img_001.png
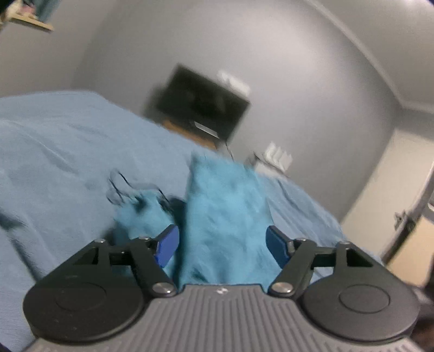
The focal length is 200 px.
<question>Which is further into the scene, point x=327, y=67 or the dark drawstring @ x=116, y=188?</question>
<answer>Point x=327, y=67</answer>
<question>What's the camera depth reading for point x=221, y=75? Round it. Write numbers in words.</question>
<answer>One hundred eighty-five centimetres</answer>
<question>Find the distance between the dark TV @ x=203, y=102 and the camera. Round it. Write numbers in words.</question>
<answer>One hundred eighty centimetres</answer>
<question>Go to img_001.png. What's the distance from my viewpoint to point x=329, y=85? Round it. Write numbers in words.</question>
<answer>One hundred ninety-four centimetres</answer>
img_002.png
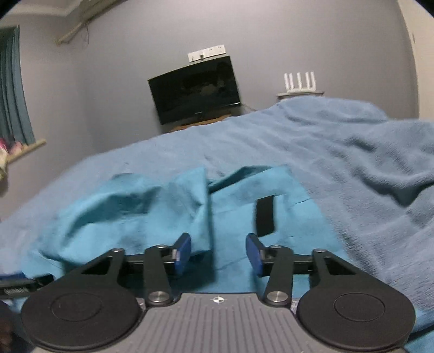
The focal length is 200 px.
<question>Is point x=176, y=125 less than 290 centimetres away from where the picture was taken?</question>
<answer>Yes</answer>
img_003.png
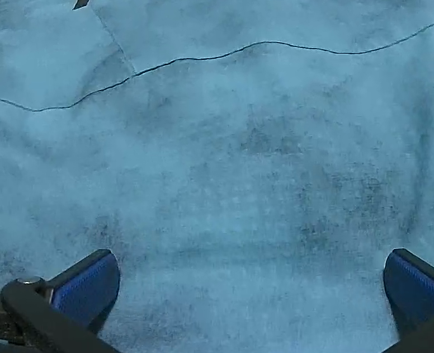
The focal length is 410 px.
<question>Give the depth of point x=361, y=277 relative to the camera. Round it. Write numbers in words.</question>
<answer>Fifteen centimetres</answer>
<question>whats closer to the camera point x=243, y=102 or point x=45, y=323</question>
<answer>Point x=45, y=323</answer>
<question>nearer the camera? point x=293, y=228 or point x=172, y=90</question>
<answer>Point x=293, y=228</answer>
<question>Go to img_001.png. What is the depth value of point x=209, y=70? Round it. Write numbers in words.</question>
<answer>One hundred eighty-two centimetres</answer>
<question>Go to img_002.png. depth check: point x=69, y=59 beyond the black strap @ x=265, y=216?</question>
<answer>Yes</answer>
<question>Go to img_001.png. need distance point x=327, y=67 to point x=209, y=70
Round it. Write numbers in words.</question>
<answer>One hundred forty centimetres</answer>
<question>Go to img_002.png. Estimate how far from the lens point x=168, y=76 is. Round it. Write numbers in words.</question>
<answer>One hundred fifty-nine centimetres</answer>
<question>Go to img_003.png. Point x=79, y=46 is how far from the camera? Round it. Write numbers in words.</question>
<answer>Thirty centimetres</answer>
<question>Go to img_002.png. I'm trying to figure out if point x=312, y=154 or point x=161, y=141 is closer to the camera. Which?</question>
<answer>Point x=312, y=154</answer>
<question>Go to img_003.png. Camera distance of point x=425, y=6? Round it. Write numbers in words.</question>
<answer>Twenty-six centimetres</answer>
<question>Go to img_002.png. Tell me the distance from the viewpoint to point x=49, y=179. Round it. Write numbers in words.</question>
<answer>One hundred sixty centimetres</answer>
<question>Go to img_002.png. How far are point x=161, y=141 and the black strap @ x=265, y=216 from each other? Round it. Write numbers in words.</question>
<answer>Seventy-seven centimetres</answer>
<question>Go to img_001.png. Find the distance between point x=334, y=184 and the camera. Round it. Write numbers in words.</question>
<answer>Two hundred thirty-five centimetres</answer>
